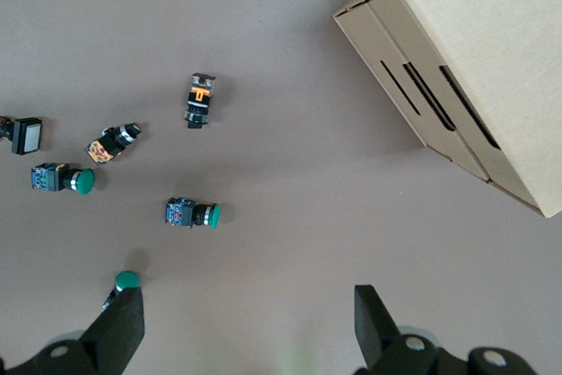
The end effector reaches the cardboard box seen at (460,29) with its fingertips after moving 15.0 centimetres right, 14.4 centimetres up and 11.5 centimetres forward.
